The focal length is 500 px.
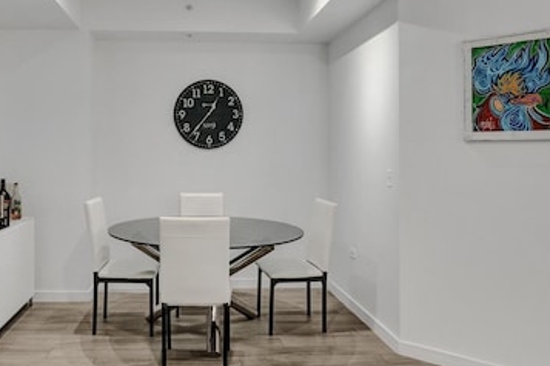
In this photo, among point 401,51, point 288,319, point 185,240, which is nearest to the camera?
point 185,240

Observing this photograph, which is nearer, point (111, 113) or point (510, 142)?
point (510, 142)

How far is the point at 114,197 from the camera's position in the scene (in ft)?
15.2

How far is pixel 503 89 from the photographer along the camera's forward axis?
3137 millimetres

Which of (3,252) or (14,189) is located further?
(14,189)

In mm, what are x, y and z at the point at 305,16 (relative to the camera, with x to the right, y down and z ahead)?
(252, -1427, 4281)

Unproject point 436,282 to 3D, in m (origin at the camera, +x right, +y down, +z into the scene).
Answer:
(1.00, 0.62, 3.43)

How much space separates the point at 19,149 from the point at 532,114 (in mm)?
3765

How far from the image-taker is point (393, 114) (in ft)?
11.7

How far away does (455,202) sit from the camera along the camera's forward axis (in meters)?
3.34

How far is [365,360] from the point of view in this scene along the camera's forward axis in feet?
11.1

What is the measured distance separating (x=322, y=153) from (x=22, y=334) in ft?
10.1

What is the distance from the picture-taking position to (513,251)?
319cm

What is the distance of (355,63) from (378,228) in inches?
55.1

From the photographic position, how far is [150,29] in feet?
14.0

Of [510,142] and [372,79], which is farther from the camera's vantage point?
[372,79]

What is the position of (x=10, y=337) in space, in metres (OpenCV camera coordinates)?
(-1.88, 1.10, 3.41)

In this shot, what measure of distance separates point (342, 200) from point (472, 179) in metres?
1.55

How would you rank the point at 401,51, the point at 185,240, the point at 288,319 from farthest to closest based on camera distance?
the point at 288,319, the point at 401,51, the point at 185,240

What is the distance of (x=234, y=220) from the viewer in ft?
13.6

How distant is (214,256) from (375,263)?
58.6 inches

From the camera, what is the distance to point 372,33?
12.9 feet

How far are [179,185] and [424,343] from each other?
8.08ft
